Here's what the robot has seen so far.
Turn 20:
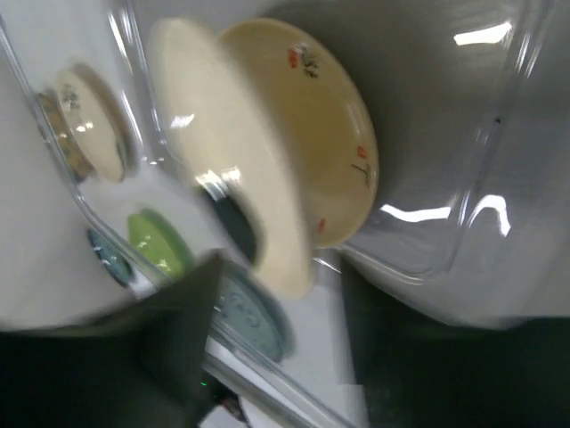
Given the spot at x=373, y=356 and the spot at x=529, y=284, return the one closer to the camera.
spot at x=373, y=356
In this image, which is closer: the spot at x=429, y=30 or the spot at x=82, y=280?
spot at x=429, y=30
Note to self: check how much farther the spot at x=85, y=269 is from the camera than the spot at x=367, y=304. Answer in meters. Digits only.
0.687
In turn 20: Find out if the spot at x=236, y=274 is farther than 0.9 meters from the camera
No
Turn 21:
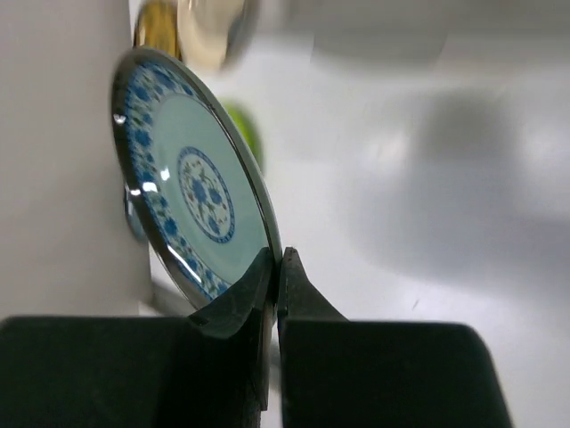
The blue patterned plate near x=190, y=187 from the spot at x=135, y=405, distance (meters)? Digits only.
0.176
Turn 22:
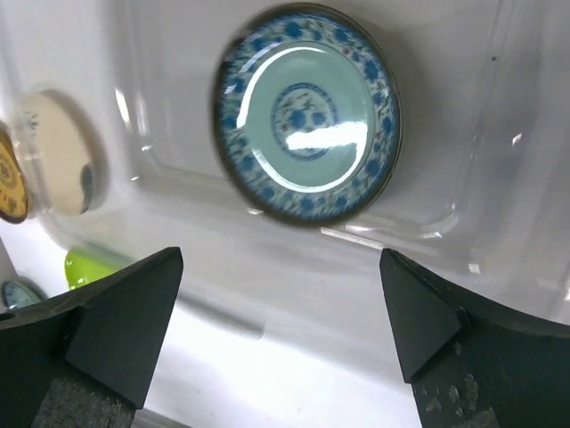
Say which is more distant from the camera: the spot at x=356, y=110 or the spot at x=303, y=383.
spot at x=303, y=383
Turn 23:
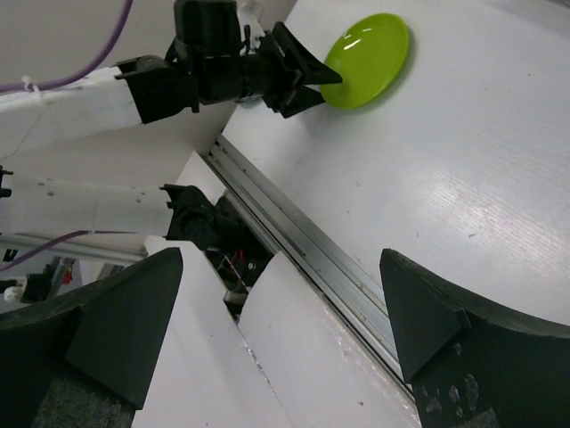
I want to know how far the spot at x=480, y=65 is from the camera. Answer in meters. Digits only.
0.402
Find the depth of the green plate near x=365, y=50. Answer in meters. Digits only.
0.528
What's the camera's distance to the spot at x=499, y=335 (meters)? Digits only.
0.063
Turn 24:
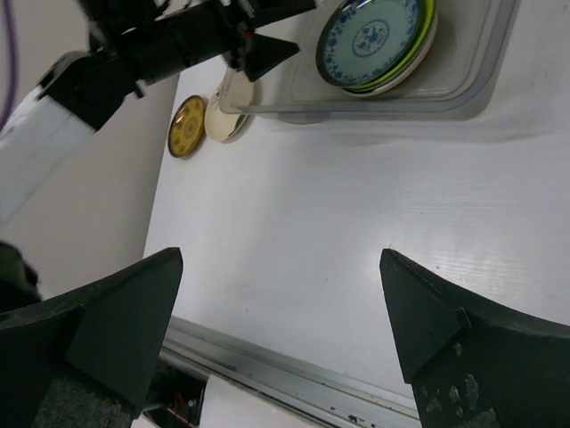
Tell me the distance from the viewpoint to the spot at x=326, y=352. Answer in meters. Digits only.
0.439
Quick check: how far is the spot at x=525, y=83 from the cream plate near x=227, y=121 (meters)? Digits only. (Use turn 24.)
0.507
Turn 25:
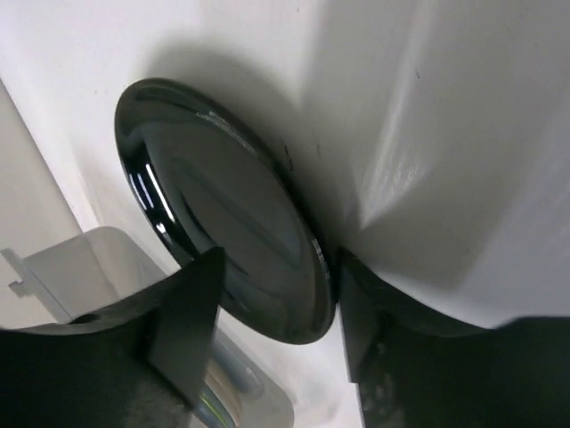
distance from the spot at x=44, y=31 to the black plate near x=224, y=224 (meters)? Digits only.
0.185
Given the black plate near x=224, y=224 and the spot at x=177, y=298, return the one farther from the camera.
black plate near x=224, y=224
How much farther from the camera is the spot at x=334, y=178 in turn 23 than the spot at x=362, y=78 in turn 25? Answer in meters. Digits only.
0.409
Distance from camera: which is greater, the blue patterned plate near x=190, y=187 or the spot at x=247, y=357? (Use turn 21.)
blue patterned plate near x=190, y=187
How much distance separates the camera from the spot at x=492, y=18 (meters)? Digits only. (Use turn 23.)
0.406
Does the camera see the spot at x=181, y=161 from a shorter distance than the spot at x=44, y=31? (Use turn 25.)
Yes
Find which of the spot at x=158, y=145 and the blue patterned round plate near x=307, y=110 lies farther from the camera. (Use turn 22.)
spot at x=158, y=145
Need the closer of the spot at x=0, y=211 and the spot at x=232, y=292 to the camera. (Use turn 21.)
spot at x=232, y=292
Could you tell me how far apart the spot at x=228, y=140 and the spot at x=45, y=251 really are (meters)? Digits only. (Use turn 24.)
0.467
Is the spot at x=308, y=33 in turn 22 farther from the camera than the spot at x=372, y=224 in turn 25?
Yes
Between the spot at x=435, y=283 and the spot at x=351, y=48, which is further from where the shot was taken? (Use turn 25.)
spot at x=435, y=283
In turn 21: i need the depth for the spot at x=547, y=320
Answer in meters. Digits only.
0.239
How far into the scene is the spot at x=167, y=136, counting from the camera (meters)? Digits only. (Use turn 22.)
0.346
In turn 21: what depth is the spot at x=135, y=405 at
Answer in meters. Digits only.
0.029
